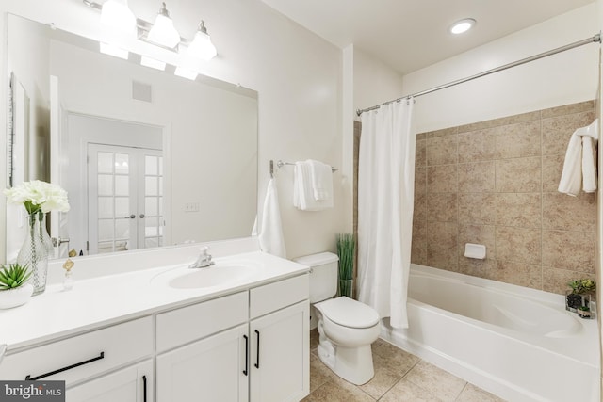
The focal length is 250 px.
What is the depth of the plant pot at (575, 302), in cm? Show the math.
Opposite edges: (573, 292), (573, 312)
Physical size ~ 13.4 cm
Size in the image = 312 - 292 = 20 px
Depth = focal length * physical size / size in the image = 250 * 13.4 / 20 = 167.5 cm
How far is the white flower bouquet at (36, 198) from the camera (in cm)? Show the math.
Opposite edges: (4, 194), (67, 194)
Physical size ~ 23.3 cm
Size in the image = 67 - 4 = 63 px
Depth = focal length * physical size / size in the image = 250 * 23.3 / 63 = 92.5 cm
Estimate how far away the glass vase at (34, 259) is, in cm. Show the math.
Opposite edges: (32, 213), (32, 295)
Physical size ~ 31.4 cm
Size in the image = 295 - 213 = 82 px
Depth = focal length * physical size / size in the image = 250 * 31.4 / 82 = 95.7 cm
